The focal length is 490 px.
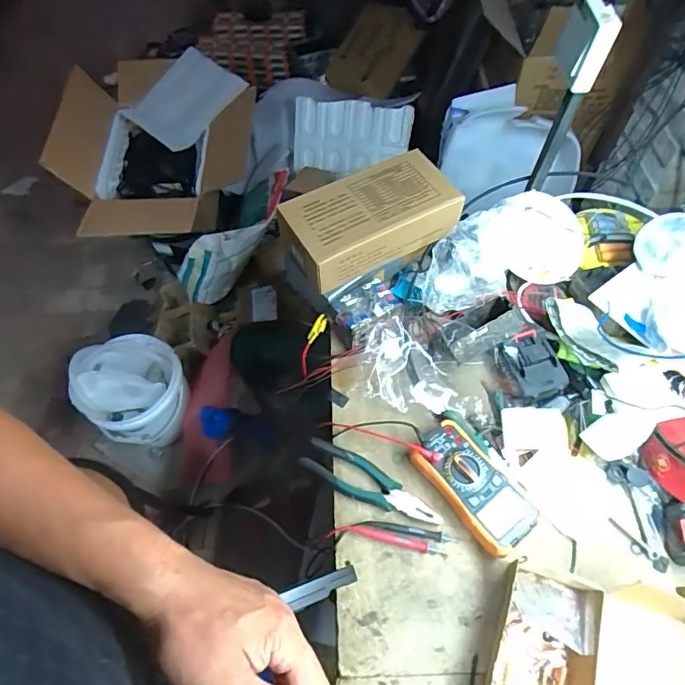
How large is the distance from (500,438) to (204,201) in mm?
991

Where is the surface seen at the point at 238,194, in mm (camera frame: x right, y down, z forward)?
(-354, -502, 1651)

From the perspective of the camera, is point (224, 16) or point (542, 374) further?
point (224, 16)

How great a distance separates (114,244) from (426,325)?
135.5 cm

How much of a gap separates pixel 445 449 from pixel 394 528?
4.87 inches

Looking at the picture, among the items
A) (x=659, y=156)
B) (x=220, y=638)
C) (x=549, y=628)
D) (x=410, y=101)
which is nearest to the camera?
(x=220, y=638)

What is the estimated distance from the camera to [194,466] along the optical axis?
1.407 m

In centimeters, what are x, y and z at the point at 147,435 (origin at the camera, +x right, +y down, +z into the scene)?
(-51.4, 24.6, 128.5)

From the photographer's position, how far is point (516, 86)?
1.171 m

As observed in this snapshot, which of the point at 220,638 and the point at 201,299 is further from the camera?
the point at 201,299

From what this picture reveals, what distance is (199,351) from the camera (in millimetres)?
1490

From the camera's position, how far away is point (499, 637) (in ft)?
1.900

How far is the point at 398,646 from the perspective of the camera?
58.1 centimetres

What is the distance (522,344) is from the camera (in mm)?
703

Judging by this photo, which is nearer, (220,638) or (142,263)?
(220,638)

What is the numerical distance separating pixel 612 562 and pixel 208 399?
1.127 meters

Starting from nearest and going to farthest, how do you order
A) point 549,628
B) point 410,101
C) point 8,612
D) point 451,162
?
point 8,612 → point 549,628 → point 451,162 → point 410,101

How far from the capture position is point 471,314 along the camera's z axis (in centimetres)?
75.7

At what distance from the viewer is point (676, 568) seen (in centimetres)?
62.1

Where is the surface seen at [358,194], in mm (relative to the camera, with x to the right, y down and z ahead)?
(25, -225, 739)

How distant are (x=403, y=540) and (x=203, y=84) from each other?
3.925 ft

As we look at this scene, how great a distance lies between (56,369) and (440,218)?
1.415 meters

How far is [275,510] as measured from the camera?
132.8 cm
